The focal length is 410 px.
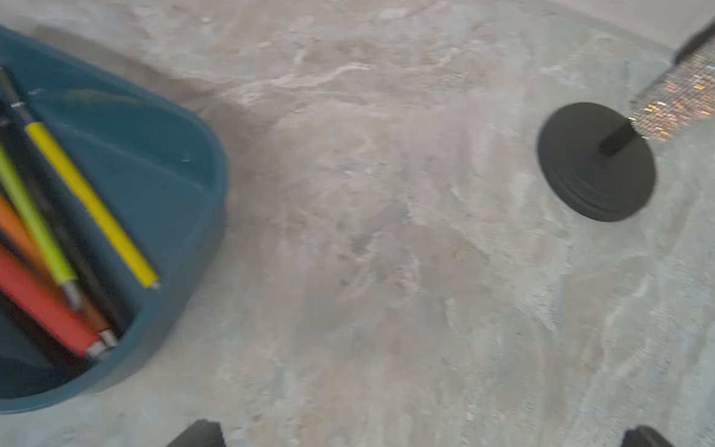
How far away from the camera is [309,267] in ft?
1.016

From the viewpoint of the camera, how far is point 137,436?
26.6 cm

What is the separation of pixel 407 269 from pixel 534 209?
0.410ft

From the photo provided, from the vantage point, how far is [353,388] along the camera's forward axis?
28.2 centimetres

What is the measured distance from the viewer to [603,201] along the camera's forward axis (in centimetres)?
33.2

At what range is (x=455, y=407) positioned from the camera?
0.920 feet

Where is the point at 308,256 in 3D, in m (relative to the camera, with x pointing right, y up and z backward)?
(-0.033, -0.022, -0.314)

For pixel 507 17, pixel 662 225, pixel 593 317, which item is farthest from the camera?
pixel 507 17

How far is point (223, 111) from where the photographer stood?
357 mm

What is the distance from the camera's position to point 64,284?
283 mm

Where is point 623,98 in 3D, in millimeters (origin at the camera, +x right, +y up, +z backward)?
(282, 123, -396)

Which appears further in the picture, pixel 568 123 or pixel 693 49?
pixel 568 123

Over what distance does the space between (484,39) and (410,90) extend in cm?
11.1

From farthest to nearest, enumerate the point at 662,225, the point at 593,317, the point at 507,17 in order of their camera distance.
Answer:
the point at 507,17
the point at 662,225
the point at 593,317

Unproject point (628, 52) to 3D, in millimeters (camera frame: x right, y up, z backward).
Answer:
(309, 182, -424)

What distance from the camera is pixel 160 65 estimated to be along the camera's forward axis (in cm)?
37.1

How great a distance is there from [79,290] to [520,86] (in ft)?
1.266

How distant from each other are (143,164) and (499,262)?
0.899 ft

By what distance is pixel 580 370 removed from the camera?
0.293 meters

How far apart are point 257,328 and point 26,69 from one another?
212 millimetres

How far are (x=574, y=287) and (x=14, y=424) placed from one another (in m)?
0.371

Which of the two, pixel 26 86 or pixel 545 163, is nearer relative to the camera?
pixel 26 86

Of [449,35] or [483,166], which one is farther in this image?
[449,35]
